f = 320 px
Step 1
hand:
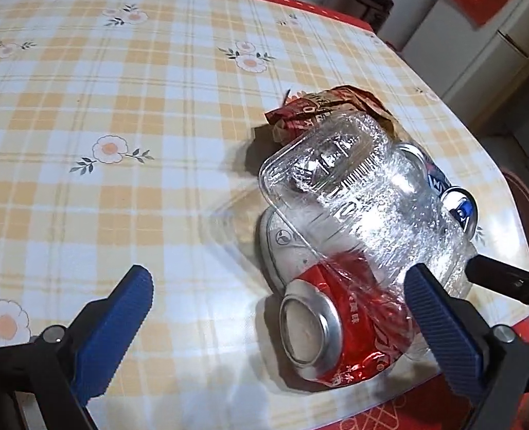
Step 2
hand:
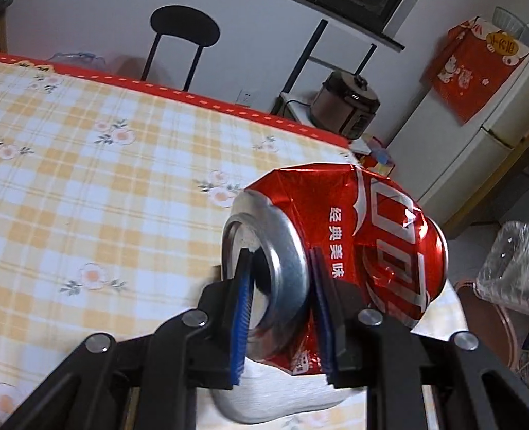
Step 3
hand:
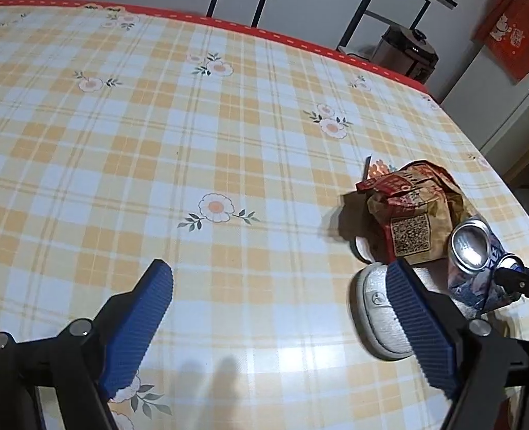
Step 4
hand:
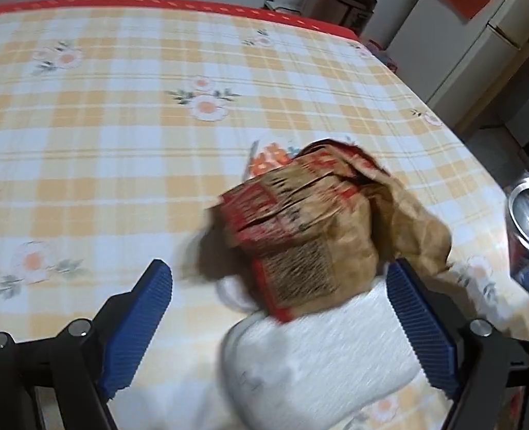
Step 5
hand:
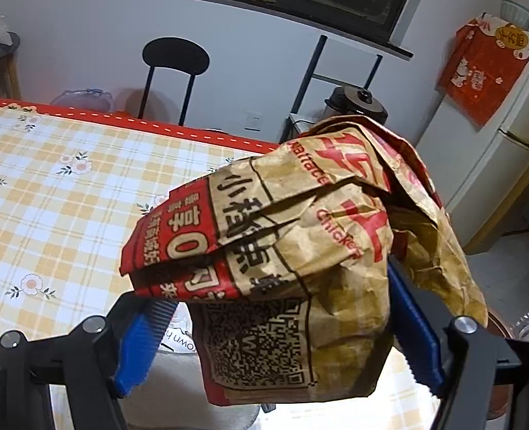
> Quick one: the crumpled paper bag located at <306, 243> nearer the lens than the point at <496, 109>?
Yep
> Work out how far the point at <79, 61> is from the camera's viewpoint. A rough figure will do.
~1098 millimetres
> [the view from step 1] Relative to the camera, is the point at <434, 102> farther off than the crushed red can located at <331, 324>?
Yep
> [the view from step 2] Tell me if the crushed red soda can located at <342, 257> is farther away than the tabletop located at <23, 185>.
Nope
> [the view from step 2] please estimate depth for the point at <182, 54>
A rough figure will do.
~1239 millimetres
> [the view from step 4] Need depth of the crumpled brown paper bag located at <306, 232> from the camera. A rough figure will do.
~178 millimetres
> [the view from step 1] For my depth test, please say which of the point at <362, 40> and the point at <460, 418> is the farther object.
The point at <362, 40>
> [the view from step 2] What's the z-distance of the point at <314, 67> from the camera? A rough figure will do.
~1478 millimetres
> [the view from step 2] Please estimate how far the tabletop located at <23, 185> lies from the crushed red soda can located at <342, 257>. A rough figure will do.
~375 millimetres
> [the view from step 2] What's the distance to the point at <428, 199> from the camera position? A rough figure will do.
~1627 millimetres
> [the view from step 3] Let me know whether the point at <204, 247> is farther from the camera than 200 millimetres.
Yep
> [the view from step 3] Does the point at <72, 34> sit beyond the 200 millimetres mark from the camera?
Yep
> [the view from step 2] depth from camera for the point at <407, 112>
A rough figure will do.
~1908 millimetres
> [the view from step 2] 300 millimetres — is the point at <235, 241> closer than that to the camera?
Yep
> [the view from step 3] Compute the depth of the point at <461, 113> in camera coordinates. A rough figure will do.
~1563 millimetres
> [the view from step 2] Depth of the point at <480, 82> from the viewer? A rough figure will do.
~1271 millimetres
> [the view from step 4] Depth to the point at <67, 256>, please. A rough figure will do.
~185 millimetres
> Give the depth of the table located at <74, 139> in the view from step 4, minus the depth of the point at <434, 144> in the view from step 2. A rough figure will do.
-1349 millimetres
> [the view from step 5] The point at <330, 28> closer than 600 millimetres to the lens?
Nope
